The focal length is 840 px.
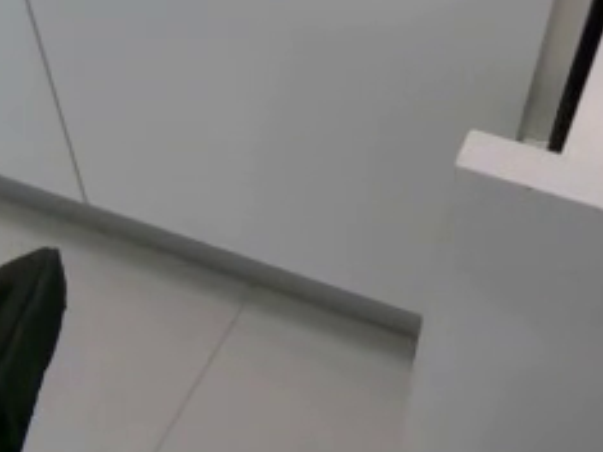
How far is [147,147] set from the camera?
2.261ft

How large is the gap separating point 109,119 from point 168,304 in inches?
7.48

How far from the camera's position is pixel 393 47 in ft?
1.71

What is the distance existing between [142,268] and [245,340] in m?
0.13

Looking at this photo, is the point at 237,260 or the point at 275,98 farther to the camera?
the point at 237,260

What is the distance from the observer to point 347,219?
64.2cm

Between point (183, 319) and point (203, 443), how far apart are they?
12.9cm

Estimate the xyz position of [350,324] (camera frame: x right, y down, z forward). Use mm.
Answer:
(45, 92, 768)

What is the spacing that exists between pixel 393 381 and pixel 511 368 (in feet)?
1.54

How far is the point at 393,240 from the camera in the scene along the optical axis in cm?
63.7

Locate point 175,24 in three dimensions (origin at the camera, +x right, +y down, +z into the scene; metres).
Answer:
(-0.085, -0.134, 0.587)

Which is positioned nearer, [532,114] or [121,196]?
[532,114]

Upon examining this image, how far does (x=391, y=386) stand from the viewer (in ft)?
2.39

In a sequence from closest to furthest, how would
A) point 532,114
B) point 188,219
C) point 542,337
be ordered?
point 542,337 < point 532,114 < point 188,219

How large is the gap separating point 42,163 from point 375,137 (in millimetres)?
343

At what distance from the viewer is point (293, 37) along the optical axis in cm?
55.0

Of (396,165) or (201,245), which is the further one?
(201,245)

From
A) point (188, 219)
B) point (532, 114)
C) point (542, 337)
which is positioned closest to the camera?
point (542, 337)

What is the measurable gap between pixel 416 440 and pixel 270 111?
325 mm

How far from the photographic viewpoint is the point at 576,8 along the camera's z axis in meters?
0.46

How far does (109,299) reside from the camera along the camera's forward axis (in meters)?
0.80

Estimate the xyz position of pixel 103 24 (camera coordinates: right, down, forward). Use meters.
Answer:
(-0.140, -0.141, 0.619)

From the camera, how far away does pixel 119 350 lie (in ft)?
2.49
